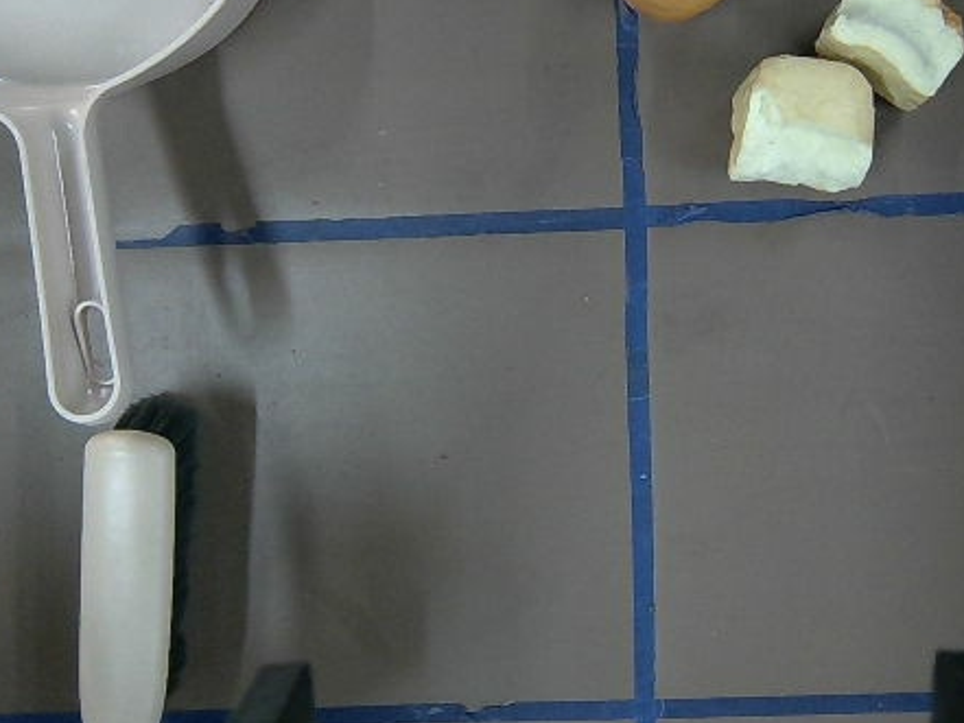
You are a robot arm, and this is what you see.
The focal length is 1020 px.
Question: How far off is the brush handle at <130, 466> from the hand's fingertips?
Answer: ~0.324 metres.

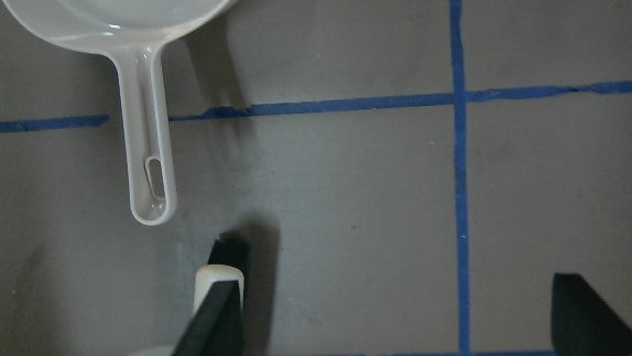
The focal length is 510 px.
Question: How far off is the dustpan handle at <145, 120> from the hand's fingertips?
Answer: ~0.273 metres.

